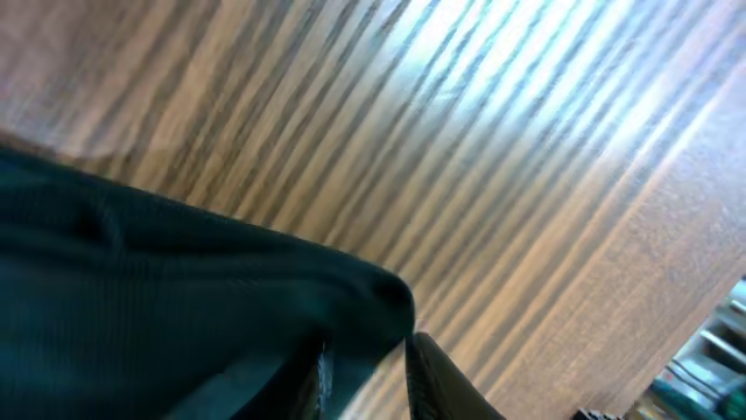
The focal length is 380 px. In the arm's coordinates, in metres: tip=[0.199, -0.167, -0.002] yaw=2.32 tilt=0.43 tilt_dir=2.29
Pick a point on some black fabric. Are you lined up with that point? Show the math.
Black fabric: at (156, 291)
Where the gripper would land: (352, 321)
Offset right in the picture ~ -0.043 m
Offset up in the picture ~ 0.022 m
Picture right, in the arm's axes = (cos(yaw), sin(yaw)) = (cos(2.32), sin(2.32)) = (-0.681, 0.732)
Picture up, in the arm's axes = (-sin(yaw), cos(yaw)) = (-0.732, -0.681)
Move = offset right * picture right + offset up * picture up = -0.043 * (-0.681, 0.732) + 0.022 * (-0.732, -0.681) = (0.013, -0.046) m
New position = tip + move = (0.199, -0.167) + (0.013, -0.046) = (0.212, -0.213) m
Distance to move = sqrt(0.013**2 + (-0.046)**2) = 0.048 m
Lined up (within 0.02 m)? 0.048 >= 0.02, so no
